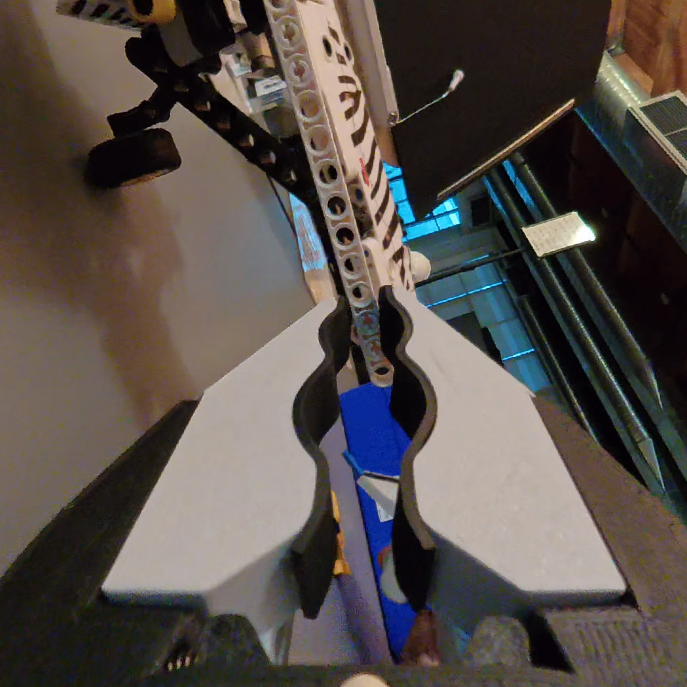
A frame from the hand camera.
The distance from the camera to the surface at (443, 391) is 0.10 metres.
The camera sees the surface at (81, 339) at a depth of 0.16 metres.
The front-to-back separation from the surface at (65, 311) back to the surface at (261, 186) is 0.39 metres.
